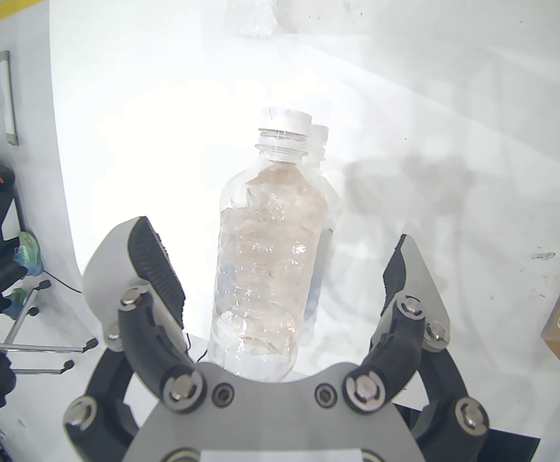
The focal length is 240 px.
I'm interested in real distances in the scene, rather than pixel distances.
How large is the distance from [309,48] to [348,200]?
102 millimetres

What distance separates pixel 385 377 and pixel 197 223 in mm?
187

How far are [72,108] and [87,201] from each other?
95 millimetres

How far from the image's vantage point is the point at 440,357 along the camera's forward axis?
7.9 cm

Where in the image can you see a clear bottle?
[269,194]

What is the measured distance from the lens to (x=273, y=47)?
0.156 metres

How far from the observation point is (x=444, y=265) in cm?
16.2

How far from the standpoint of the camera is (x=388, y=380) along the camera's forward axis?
6.5 centimetres

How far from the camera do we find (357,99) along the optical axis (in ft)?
0.492

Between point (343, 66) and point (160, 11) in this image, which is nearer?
point (343, 66)

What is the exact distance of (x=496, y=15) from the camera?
4.56 inches

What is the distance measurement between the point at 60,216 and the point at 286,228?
1.535m

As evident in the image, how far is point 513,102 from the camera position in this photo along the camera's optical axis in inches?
4.95

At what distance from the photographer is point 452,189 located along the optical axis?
0.148 m

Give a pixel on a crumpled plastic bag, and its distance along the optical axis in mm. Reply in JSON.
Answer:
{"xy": [266, 2], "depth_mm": 148}

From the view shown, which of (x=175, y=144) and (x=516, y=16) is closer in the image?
(x=516, y=16)

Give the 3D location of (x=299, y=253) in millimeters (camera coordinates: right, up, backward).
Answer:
(11, -14, -145)

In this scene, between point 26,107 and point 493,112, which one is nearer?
point 493,112

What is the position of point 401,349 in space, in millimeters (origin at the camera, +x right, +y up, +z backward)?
(37, -35, -72)
